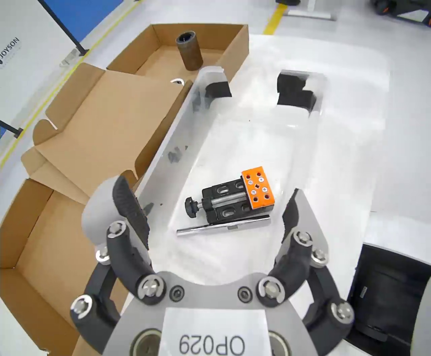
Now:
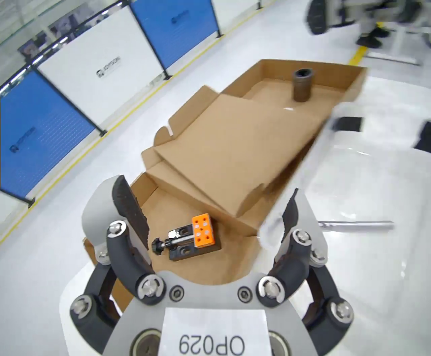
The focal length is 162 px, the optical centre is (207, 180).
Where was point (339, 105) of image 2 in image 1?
[203, 71]
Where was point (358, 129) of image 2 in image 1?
[230, 94]
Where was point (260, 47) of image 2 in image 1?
[182, 9]
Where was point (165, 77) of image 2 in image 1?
[81, 53]
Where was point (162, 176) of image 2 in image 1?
[45, 179]
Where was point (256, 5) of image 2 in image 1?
out of view
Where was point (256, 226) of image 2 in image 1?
hidden
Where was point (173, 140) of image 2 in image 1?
[58, 134]
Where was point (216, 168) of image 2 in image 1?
[100, 158]
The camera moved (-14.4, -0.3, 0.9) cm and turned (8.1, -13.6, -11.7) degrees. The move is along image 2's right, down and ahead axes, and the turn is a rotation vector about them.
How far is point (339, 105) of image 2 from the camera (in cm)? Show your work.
Same point in image 1: (203, 71)
Lens distortion: too large to triangulate
Depth ~ 27.3 cm
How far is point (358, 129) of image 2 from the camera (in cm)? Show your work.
Same point in image 1: (230, 94)
Lens distortion: too large to triangulate
Depth ~ 28.5 cm
